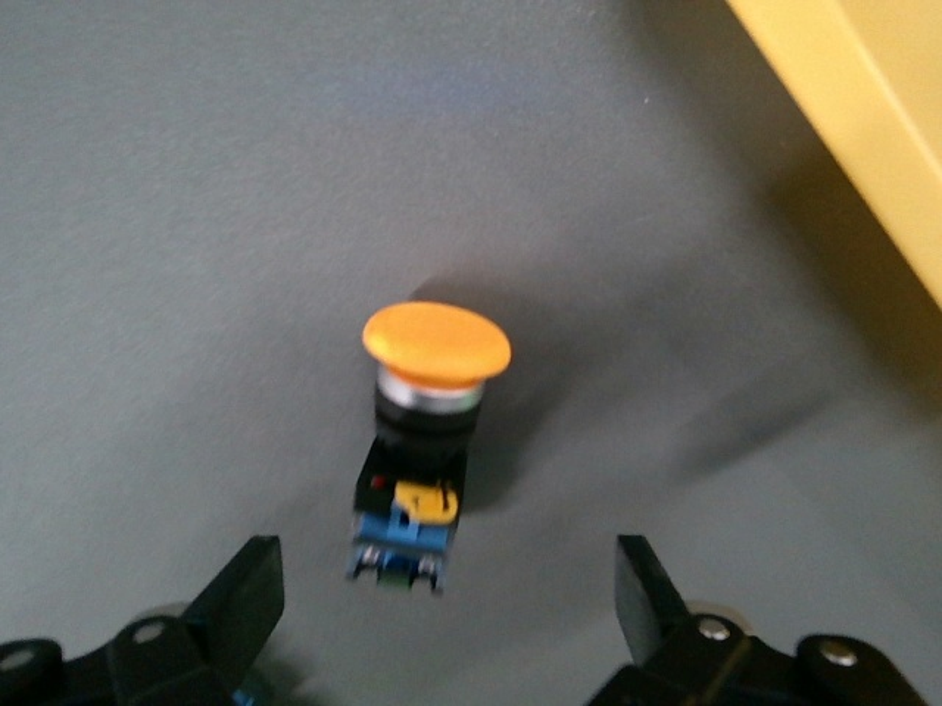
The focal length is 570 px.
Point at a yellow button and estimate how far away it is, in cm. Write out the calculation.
Position in the image: (443, 346)
Edge pixels: (362, 335), (509, 356)
Span in the image = √((509 − 362)² + (356 − 335)²) = 148 px
Physical span ≈ 3.9 cm
Distance from the camera = focal length × physical span ÷ span in the image = 570 × 3.9 ÷ 148 = 15.0 cm
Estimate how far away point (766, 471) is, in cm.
18.4
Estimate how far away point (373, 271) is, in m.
0.164
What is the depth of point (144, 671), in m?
0.094
